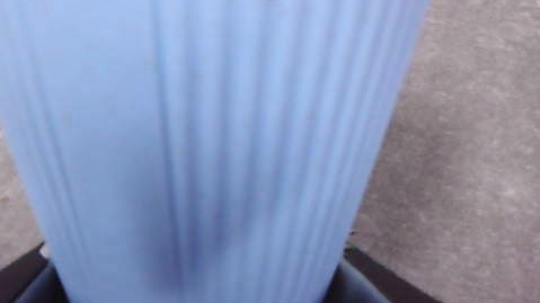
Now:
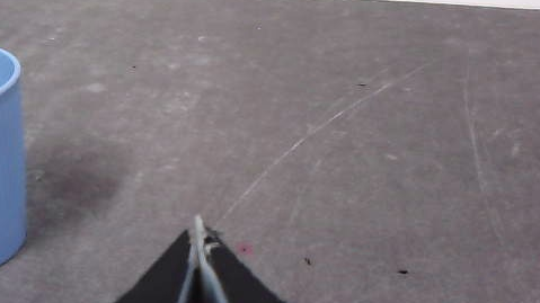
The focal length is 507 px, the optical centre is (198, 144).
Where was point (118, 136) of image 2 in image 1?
[421, 86]
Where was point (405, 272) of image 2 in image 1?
out of view
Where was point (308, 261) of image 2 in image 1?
out of view
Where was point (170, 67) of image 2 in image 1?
out of view
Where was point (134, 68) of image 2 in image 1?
out of view
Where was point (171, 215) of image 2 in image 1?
out of view
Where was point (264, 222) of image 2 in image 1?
out of view
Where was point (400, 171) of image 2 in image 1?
out of view
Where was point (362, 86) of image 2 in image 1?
out of view
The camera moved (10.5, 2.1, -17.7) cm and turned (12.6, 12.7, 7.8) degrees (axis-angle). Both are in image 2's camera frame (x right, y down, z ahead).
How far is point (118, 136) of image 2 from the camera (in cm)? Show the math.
Same point in image 1: (421, 86)
Lens distortion: small
With the camera's turn undone = (421, 86) rotated by (-12.6, -12.7, -7.8) degrees = (294, 178)
Shift in x = 294 - 118 = 176 px
Pixels from centre = 294 - 198 = 96 px
Depth = (focal length * move right - pixels from centre * move ahead) / shift = (507 * 10.5 - 96 * (-17.7)) / 176 = (5323.5 - (-1699.2)) / 176 = 7022.7 / 176 = 39.9 cm
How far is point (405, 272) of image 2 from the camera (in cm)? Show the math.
Same point in image 1: out of view, so can't triangulate
Depth ≈ 28.6 cm
